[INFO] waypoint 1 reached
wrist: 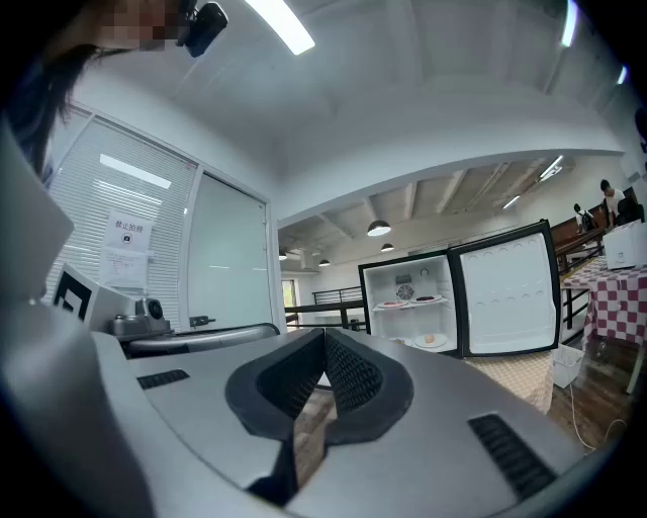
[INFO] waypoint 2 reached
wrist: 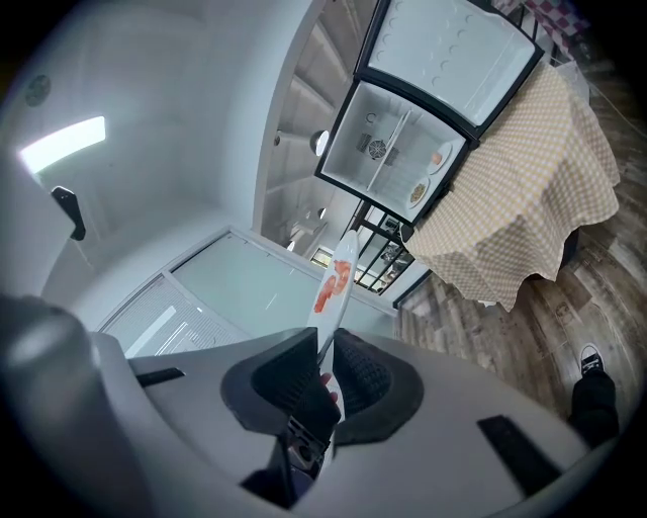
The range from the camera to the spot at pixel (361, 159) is 0.7 m.
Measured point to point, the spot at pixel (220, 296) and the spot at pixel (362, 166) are 1.5 m apart.
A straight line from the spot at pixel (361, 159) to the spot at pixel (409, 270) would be 1.3 m long.
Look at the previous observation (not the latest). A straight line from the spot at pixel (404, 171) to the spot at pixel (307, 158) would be 1.4 m long.
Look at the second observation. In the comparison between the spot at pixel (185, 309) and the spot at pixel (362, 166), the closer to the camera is the spot at pixel (362, 166).
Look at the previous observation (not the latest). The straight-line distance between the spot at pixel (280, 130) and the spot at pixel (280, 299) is 2.7 m.
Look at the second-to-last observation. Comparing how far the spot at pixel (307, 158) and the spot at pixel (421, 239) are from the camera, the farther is the spot at pixel (421, 239).
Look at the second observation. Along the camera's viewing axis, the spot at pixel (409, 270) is 1.5 m out.
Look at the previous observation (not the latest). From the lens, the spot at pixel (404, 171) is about 1.4 m away.
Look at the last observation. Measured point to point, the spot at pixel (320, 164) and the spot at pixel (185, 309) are 1.5 m apart.
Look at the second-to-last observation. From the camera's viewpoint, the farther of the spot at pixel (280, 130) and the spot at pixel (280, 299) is the spot at pixel (280, 130).
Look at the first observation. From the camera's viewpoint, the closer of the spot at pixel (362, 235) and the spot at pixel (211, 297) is the spot at pixel (211, 297).
